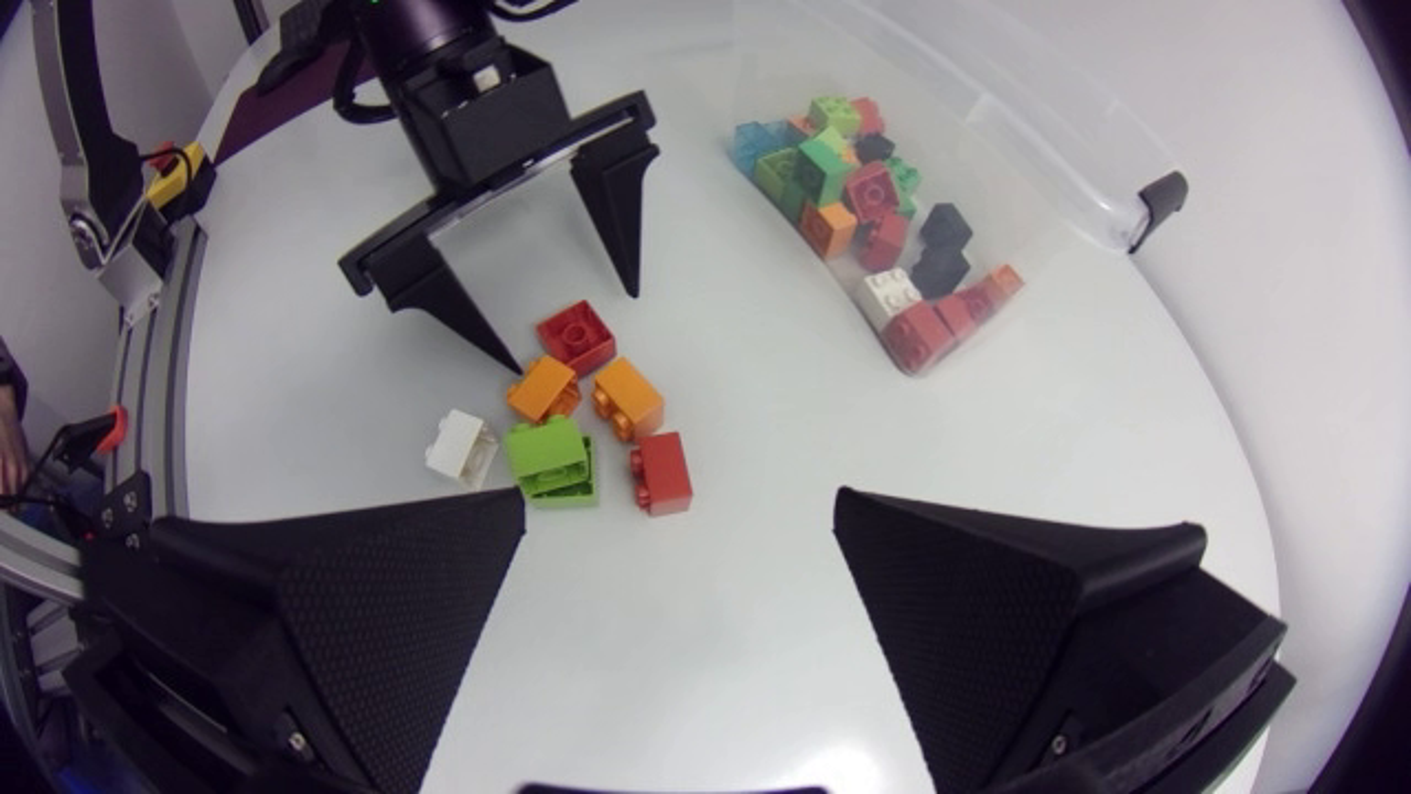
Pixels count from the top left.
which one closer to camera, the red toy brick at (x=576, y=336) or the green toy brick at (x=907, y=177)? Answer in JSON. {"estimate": "green toy brick"}
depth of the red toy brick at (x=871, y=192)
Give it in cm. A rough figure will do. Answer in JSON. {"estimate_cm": 24}
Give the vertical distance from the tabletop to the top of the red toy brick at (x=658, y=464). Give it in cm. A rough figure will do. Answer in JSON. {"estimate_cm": 3}
